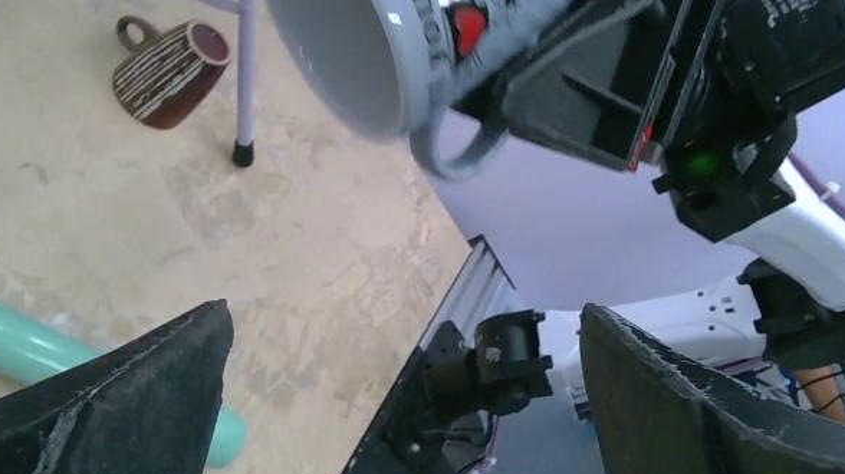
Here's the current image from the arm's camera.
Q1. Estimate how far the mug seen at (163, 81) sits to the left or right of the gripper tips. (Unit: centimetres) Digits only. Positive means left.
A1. 20.9

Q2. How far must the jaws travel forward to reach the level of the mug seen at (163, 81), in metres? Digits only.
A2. 0.322

